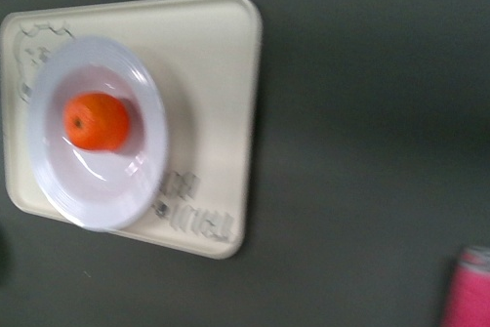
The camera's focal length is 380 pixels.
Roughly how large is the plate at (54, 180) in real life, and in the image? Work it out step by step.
Actual size ≈ 21.8 cm
Edge pixels: (98, 37), (98, 230)
Apparent size = 230 - 37 = 193 px
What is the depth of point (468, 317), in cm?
30.2
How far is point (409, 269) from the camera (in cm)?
33.5
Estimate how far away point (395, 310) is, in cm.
34.6
